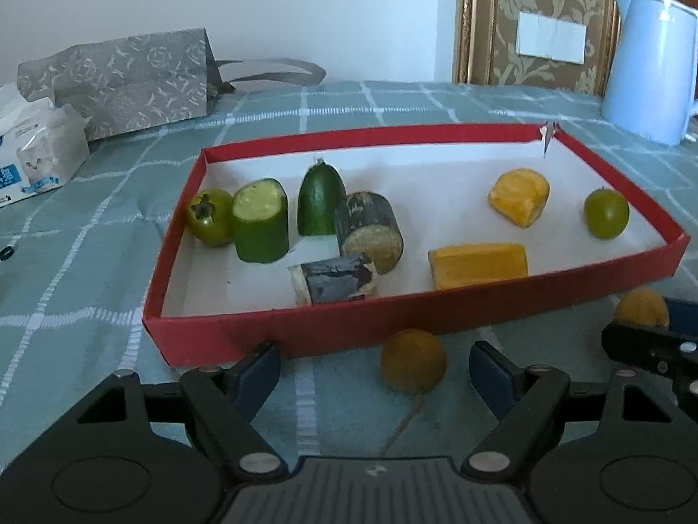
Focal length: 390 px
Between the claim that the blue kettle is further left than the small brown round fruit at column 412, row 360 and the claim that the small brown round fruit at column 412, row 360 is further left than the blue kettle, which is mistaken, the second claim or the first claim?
the first claim

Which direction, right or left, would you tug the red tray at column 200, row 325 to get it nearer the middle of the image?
right

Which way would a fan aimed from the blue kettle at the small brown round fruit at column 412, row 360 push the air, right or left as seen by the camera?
left

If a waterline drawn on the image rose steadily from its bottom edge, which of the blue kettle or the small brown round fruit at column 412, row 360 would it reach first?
the small brown round fruit

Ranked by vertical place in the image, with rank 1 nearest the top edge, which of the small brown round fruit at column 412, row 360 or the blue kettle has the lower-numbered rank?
the blue kettle

